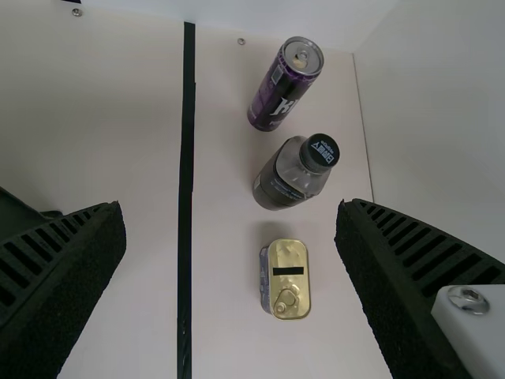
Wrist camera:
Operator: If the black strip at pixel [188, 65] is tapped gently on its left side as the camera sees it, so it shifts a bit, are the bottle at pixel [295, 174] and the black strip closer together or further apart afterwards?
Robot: closer together
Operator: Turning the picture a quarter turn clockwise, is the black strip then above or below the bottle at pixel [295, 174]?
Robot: above
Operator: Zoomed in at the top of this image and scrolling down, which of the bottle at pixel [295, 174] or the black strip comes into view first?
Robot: the black strip
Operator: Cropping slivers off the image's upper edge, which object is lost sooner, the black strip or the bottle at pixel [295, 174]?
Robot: the black strip
